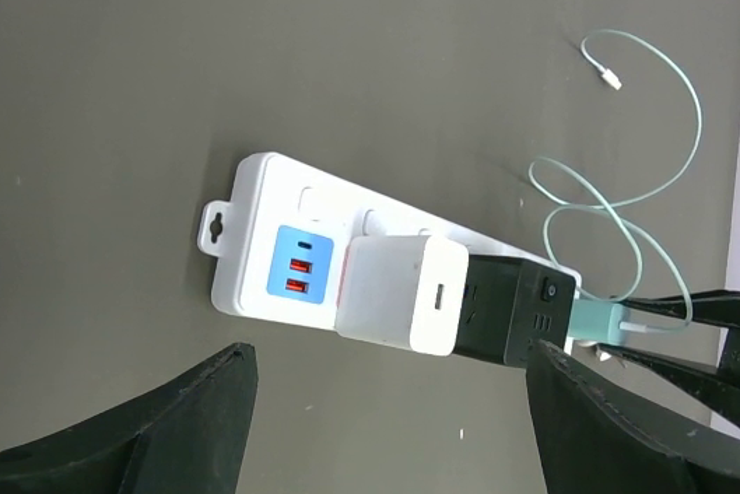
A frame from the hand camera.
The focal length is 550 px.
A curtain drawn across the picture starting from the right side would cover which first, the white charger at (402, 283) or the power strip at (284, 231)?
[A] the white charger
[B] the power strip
[A]
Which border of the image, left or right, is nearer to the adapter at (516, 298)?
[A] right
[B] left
[A]
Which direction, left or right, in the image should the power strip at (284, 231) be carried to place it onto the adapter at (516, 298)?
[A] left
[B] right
[B]
